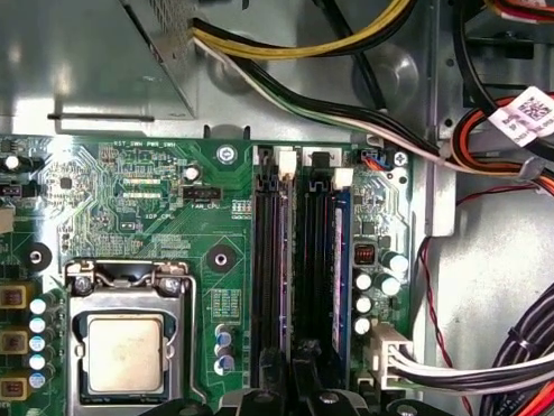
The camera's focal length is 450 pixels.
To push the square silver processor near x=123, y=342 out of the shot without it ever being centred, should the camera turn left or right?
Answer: right
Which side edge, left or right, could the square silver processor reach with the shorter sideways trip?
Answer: left
